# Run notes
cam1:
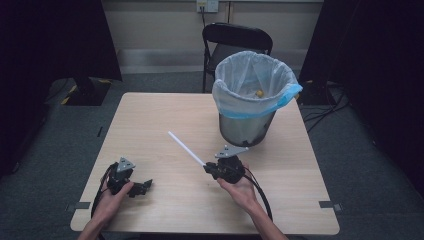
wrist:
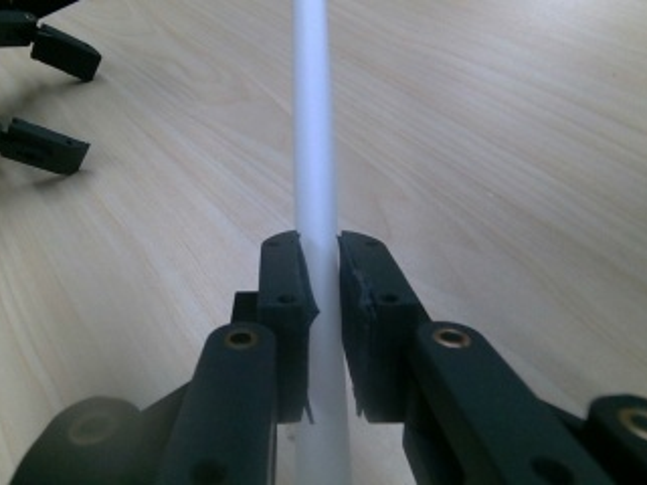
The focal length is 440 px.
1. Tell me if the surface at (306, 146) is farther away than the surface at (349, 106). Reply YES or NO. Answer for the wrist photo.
NO
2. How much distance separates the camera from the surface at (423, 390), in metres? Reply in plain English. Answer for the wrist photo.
I'd estimate 0.068 meters.
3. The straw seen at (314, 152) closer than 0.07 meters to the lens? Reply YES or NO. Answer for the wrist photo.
NO
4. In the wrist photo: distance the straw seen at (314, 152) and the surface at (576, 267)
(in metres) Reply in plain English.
approx 0.137 meters
